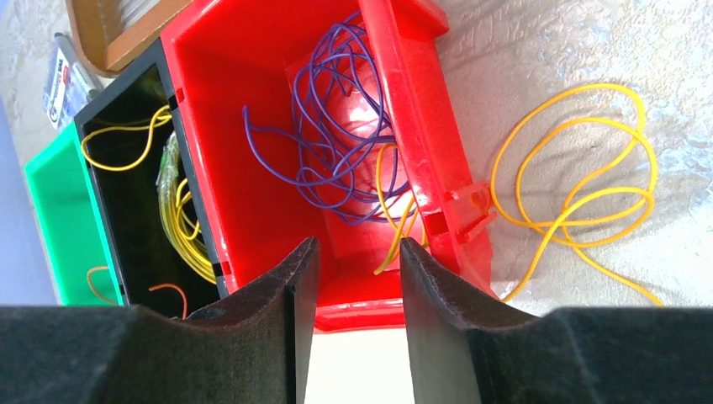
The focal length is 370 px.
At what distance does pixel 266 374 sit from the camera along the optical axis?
69mm

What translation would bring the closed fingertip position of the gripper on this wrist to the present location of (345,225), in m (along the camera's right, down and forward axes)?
(-0.010, -0.004, 0.081)

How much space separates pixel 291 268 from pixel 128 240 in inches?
8.01

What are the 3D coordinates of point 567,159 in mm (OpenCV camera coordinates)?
(93, -22, 165)

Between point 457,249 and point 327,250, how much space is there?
126mm

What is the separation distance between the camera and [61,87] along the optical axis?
40.3 centimetres

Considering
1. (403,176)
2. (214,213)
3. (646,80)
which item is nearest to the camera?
(646,80)

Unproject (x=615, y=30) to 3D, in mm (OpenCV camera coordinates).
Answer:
(104, -73, 149)

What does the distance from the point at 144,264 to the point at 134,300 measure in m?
0.025

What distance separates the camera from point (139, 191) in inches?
10.39

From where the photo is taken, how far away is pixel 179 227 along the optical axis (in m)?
0.269

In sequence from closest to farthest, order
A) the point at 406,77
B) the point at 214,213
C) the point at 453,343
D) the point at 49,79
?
the point at 453,343, the point at 406,77, the point at 214,213, the point at 49,79

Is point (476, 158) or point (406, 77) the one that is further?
point (476, 158)

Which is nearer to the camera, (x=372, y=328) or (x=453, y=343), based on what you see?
(x=453, y=343)

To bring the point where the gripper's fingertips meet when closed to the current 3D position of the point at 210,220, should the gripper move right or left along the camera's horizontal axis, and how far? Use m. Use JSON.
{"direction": "left", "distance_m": 0.074}

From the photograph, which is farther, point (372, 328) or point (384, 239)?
point (384, 239)

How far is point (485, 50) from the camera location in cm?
17.7

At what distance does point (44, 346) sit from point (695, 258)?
19.9 cm

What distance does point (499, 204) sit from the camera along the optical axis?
17.0 cm

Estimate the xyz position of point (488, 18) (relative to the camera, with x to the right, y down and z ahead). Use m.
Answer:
(0.060, -0.091, 0.174)

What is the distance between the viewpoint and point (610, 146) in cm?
15.6

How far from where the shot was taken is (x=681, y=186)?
0.145 meters

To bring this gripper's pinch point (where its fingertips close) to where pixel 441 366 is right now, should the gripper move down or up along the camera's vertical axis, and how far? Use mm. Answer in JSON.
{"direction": "down", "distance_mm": 17}

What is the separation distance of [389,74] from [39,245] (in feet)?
2.372

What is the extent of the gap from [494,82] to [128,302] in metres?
0.267

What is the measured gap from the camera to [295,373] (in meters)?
0.096

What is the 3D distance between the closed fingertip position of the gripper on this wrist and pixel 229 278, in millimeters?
74
